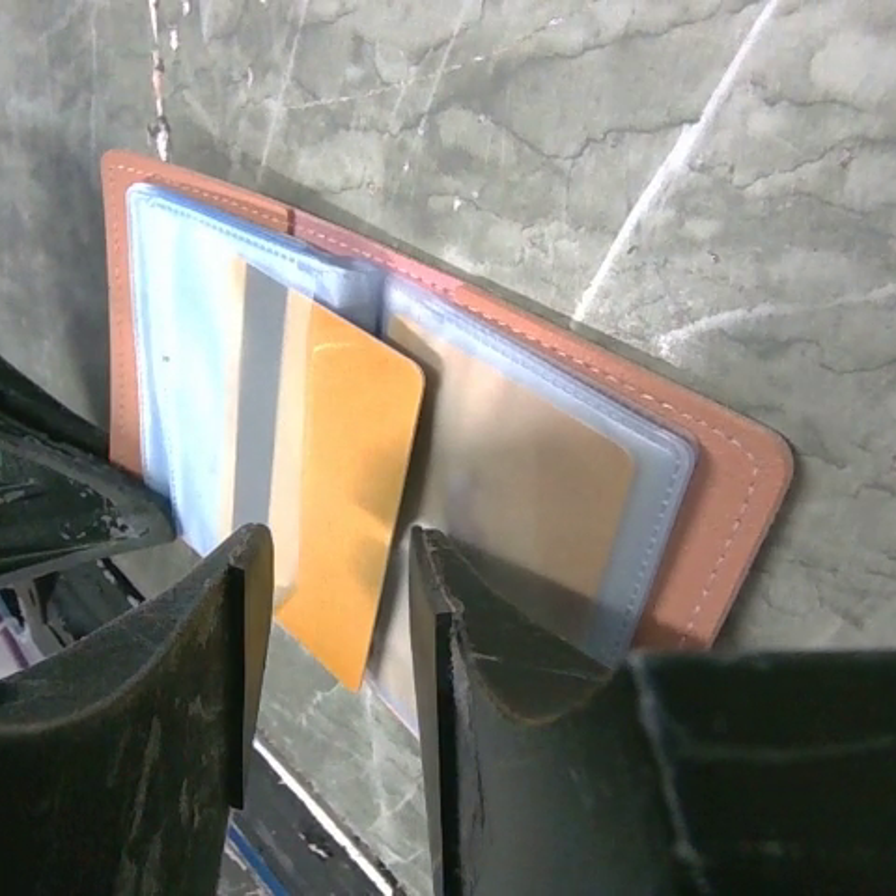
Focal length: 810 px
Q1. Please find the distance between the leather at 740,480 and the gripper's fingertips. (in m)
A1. 0.070

